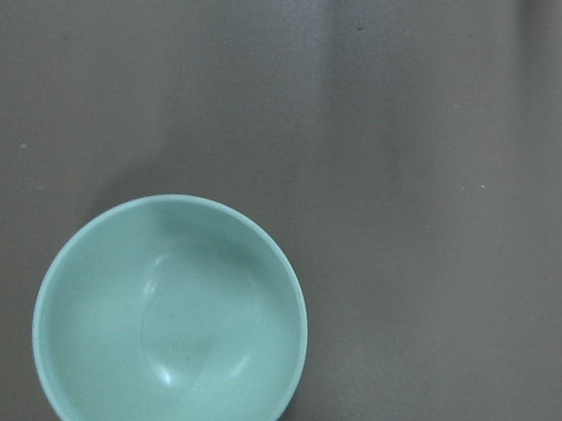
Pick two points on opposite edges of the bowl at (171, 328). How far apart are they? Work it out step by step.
Real size ≈ 13.3 cm
Edge pixels: (34, 316), (305, 316)
Size in pixels = 305 − 34 = 271 px
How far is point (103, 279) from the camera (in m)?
0.258
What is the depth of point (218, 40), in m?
0.289
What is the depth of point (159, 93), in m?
0.287
